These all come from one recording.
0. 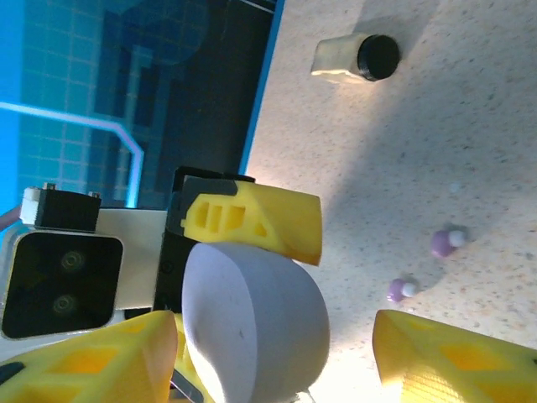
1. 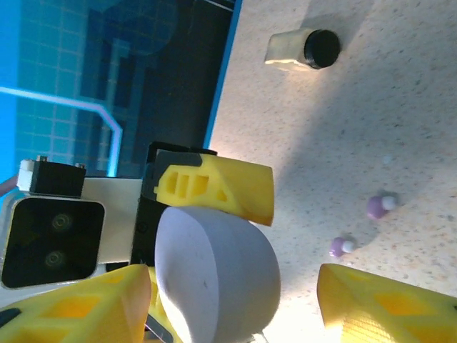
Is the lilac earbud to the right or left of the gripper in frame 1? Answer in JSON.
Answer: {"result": "right"}
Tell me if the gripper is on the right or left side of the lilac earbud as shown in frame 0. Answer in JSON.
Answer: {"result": "left"}
